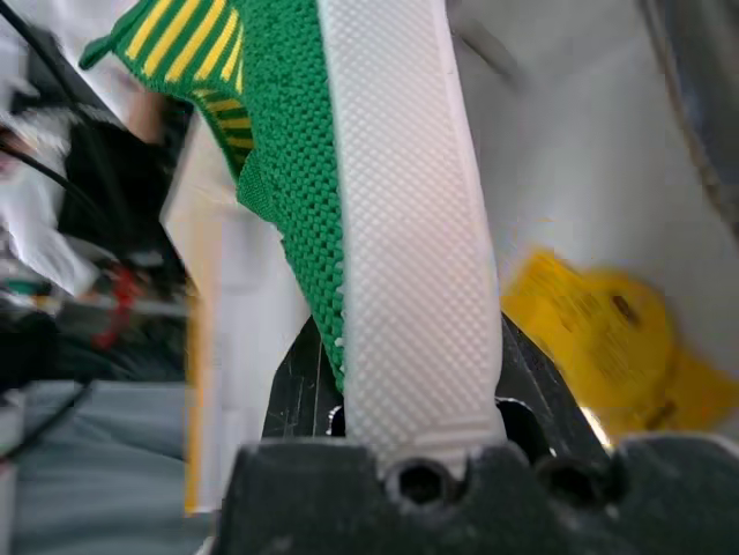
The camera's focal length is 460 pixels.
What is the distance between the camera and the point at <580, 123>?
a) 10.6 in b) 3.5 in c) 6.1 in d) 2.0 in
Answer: c) 6.1 in
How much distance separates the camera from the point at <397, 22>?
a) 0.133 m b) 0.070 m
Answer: b) 0.070 m
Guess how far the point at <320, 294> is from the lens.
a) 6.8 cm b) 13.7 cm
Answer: a) 6.8 cm
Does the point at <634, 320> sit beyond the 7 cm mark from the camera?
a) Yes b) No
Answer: a) Yes
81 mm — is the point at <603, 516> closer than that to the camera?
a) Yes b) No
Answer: a) Yes
